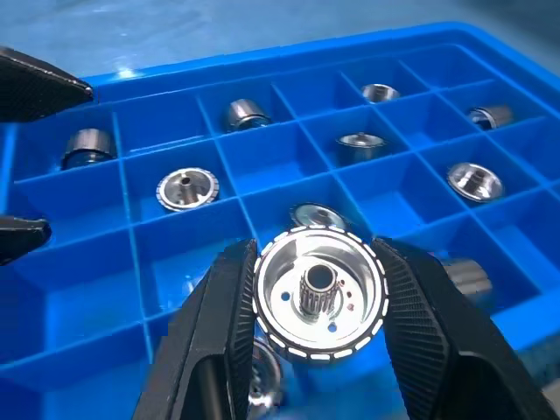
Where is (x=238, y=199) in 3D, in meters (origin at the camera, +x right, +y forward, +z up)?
(-0.019, 0.176, 0.006)

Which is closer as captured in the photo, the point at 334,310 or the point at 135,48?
the point at 334,310

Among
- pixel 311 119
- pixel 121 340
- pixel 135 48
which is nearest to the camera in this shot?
pixel 121 340

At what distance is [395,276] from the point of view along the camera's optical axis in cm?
8.7

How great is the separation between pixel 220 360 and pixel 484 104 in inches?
10.68

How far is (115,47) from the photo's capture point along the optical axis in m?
0.368

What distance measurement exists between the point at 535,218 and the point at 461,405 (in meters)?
0.181

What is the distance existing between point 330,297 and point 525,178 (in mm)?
177

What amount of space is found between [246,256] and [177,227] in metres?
0.093

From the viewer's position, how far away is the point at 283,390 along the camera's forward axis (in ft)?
0.445

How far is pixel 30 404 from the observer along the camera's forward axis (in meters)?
0.133

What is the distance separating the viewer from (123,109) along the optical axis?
0.694 ft

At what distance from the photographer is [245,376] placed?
0.072 m

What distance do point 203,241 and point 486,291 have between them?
0.464 feet

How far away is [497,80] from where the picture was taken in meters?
0.240

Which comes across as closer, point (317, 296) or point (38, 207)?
point (317, 296)

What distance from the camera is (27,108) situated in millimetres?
124

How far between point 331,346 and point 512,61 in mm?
251

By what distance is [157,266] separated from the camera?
0.604ft

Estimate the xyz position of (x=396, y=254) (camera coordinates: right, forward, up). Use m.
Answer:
(0.031, 0.088, -0.011)

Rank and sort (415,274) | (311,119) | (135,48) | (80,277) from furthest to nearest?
1. (135,48)
2. (311,119)
3. (80,277)
4. (415,274)

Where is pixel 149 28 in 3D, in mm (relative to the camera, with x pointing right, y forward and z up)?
(-147, 398, 214)

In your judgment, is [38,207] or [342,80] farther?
[342,80]
